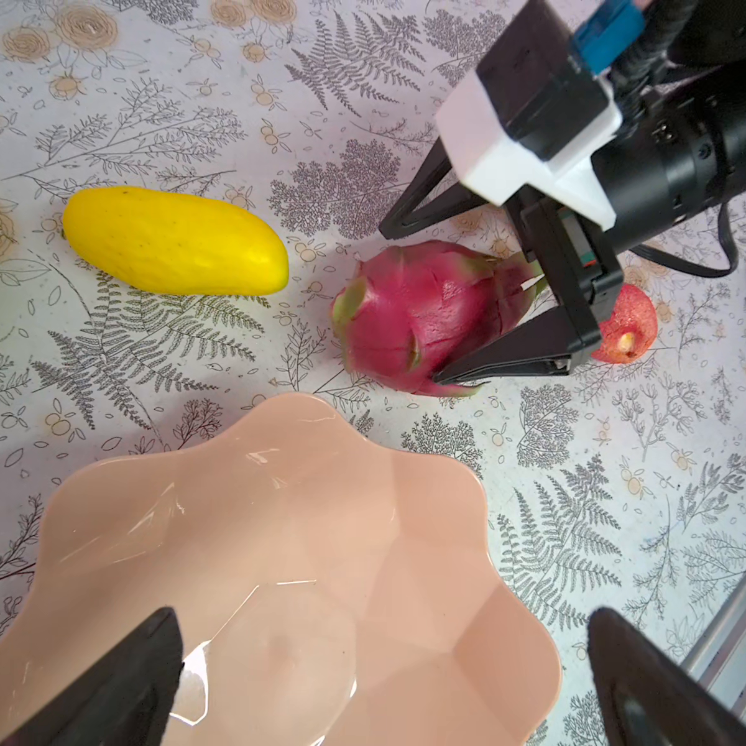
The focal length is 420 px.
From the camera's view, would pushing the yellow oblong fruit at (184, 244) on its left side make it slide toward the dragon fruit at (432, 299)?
Yes.
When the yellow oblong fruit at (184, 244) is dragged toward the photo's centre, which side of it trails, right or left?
Left.
